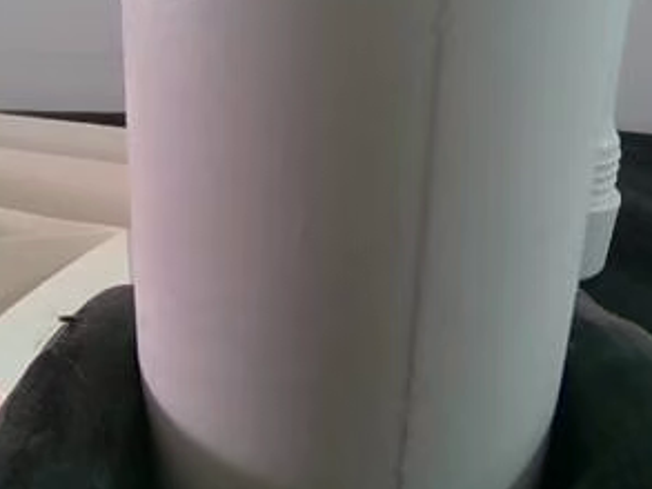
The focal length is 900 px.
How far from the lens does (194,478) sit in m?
0.067

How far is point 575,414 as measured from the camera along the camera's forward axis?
0.226 ft

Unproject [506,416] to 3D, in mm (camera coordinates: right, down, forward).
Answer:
(12, 12, 64)

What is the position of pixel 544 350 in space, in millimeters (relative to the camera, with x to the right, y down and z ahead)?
(15, 7, 65)

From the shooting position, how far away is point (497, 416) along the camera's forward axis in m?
0.064

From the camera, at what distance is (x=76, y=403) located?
67 mm

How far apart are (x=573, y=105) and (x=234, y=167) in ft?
0.074

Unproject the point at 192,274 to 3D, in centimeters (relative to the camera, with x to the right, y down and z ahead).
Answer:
(-0.9, 0.2, 6.2)

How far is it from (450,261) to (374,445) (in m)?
0.014

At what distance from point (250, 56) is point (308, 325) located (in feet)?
0.058

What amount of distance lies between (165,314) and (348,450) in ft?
0.053

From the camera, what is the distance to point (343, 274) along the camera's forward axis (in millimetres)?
58

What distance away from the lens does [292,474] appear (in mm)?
63

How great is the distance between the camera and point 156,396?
0.069 metres

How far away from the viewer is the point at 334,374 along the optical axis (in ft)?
0.197

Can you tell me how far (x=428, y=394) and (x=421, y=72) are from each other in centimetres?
2.1

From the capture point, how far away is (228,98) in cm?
5.8
